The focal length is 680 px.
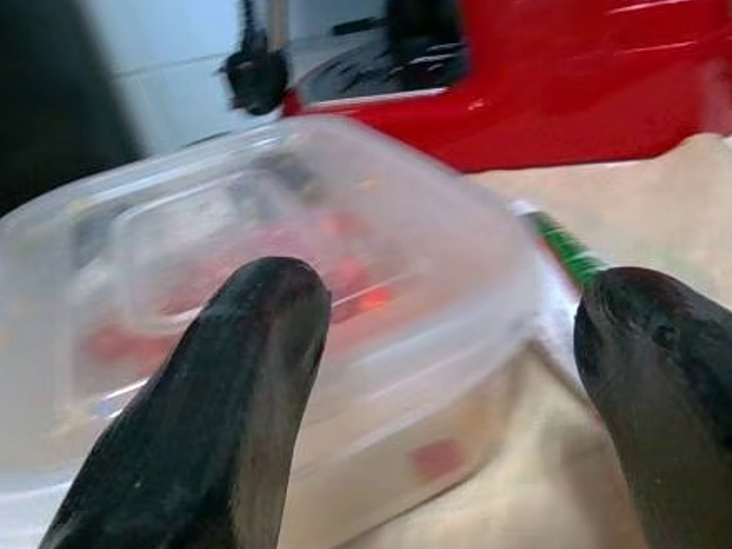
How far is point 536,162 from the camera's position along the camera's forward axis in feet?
1.10

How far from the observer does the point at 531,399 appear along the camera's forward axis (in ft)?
0.61

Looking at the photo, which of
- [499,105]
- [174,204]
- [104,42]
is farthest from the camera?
[104,42]

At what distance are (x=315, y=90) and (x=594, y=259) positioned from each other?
0.26m

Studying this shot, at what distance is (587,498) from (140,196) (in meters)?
0.19

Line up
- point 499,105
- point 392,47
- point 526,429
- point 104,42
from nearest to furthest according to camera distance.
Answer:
point 526,429 → point 499,105 → point 392,47 → point 104,42

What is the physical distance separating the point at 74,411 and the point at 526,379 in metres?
0.12

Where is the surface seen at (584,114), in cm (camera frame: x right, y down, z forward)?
(10.6, -7.8, 31.8)

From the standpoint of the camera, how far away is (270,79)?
0.43 m

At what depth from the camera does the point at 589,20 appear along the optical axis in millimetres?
301

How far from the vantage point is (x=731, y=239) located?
0.770ft

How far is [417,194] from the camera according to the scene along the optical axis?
209 mm

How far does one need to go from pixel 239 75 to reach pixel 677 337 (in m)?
0.40

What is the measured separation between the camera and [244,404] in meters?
0.07

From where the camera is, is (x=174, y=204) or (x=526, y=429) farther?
(x=174, y=204)

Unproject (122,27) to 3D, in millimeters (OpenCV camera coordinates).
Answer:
(-220, -224, 607)

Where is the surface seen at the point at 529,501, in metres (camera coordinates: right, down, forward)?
(0.039, 0.053, 0.160)

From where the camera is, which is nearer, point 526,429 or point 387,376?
point 387,376

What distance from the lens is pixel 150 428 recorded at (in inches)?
2.53

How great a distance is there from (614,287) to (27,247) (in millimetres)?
203

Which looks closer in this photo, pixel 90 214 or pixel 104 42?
pixel 90 214

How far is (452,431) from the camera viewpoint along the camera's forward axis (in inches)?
6.23
